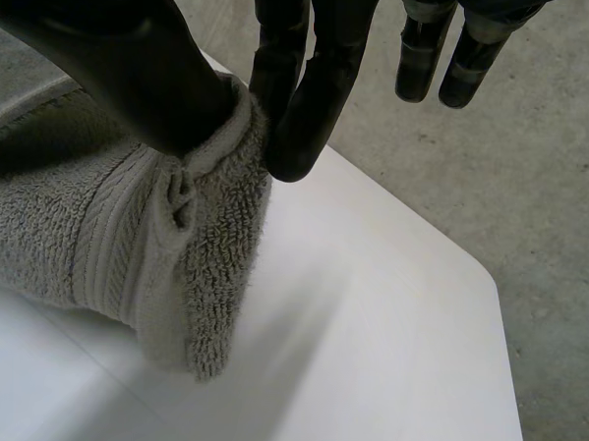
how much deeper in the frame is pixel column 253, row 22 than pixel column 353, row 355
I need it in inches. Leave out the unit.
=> 13.0
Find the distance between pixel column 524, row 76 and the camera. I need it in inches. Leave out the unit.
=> 21.4
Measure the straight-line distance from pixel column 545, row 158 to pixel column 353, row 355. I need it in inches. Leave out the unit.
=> 17.8
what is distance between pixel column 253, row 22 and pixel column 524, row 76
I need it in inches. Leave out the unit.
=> 17.1
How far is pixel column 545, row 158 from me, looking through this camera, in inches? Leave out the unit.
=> 22.5
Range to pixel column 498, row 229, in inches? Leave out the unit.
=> 24.8
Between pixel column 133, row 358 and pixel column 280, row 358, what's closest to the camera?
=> pixel column 133, row 358
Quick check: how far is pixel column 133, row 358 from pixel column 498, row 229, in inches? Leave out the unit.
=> 23.4
